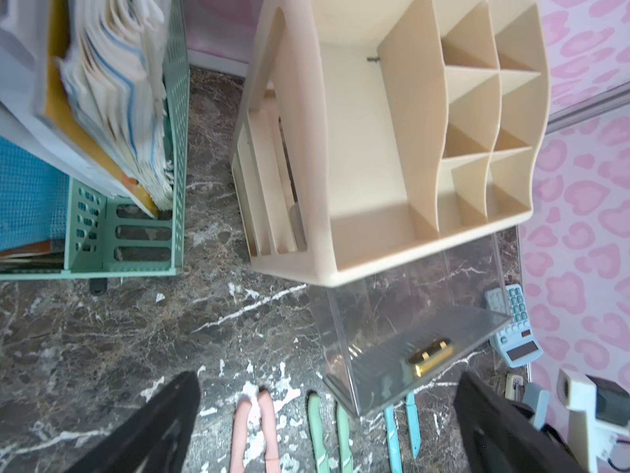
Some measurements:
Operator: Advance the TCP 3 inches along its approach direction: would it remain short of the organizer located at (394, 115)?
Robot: Yep
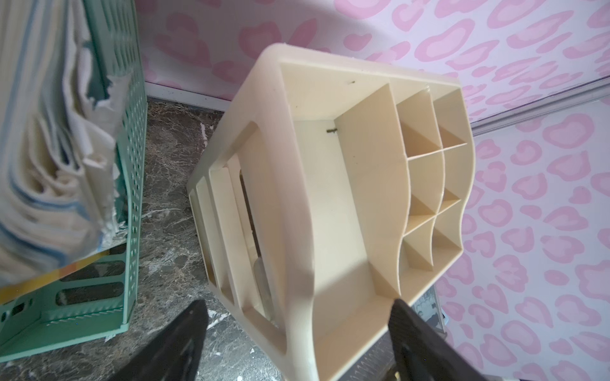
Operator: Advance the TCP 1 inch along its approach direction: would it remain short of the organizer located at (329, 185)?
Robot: Yep
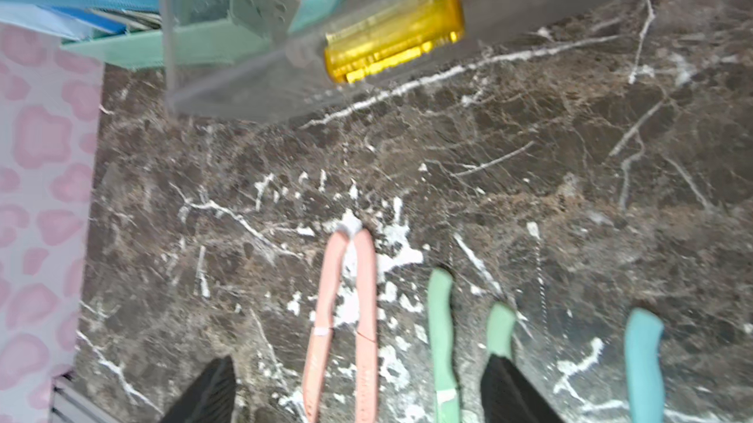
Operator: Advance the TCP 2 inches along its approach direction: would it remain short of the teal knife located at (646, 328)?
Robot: Yep
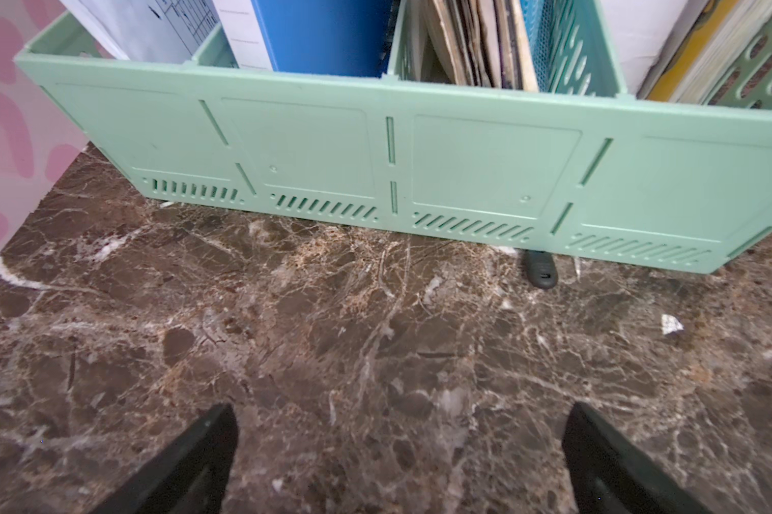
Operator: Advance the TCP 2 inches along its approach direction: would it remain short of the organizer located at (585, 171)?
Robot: Yep
